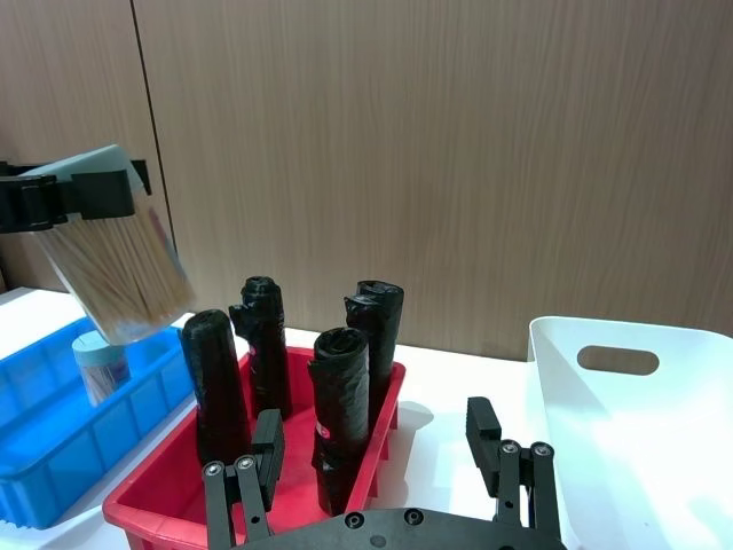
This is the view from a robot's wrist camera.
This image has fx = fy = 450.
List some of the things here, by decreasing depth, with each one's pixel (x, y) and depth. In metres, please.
- black plastic bag roll: [259, 319], 0.446 m
- white plastic bin: [643, 463], 0.437 m
- black plastic bag roll: [376, 308], 0.419 m
- blue plastic basket: [54, 445], 0.365 m
- red plastic basket: [160, 505], 0.360 m
- black plastic bag roll: [206, 340], 0.359 m
- black plastic bag roll: [338, 371], 0.321 m

